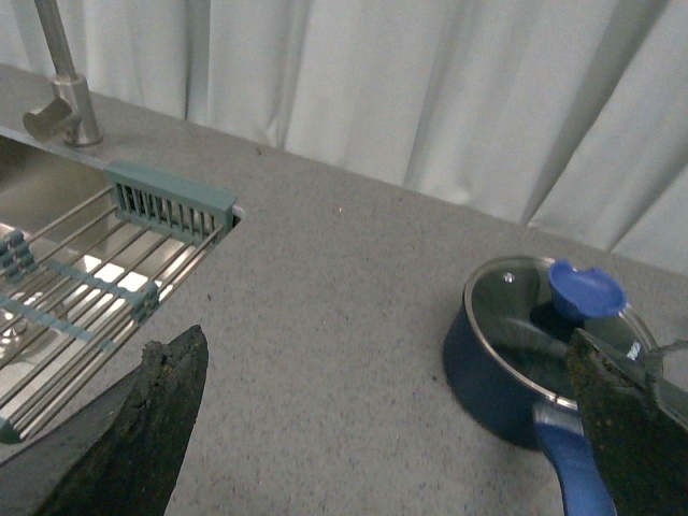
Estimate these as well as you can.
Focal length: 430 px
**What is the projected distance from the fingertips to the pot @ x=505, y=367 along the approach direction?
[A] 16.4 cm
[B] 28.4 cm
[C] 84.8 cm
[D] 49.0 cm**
A

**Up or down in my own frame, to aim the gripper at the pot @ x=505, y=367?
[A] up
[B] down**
B

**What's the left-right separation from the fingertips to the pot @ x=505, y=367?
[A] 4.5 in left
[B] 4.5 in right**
B

